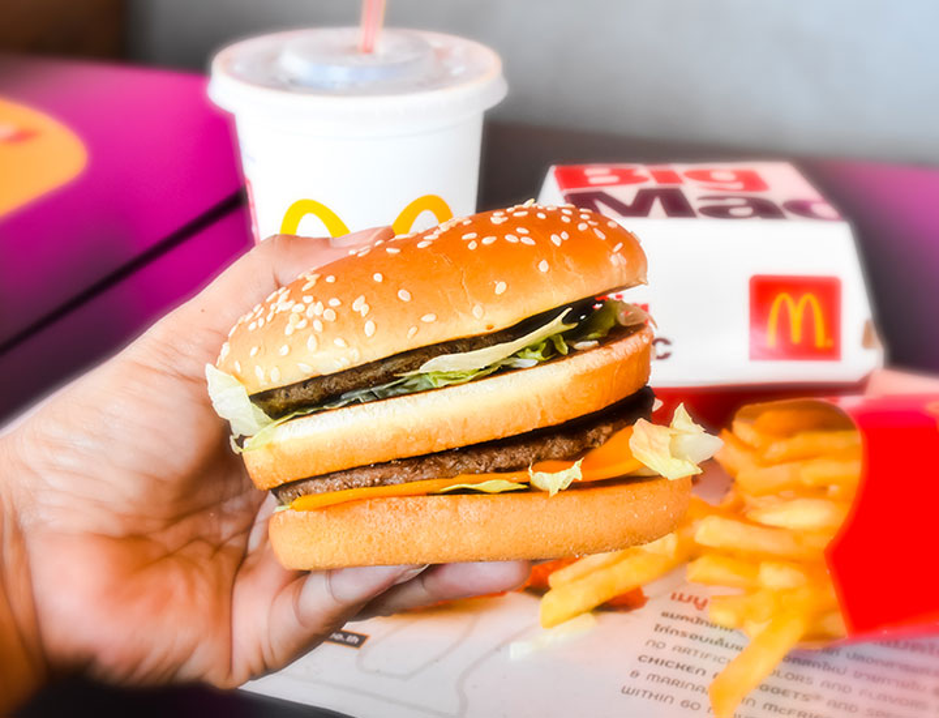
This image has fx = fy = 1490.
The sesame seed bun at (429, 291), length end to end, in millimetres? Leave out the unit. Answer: 95
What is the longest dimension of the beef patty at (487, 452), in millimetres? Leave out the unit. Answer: 86
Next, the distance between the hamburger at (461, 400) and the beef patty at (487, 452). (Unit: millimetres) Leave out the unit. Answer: 14
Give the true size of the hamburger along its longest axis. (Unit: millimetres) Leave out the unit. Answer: 108
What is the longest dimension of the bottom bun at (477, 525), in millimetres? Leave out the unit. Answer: 93
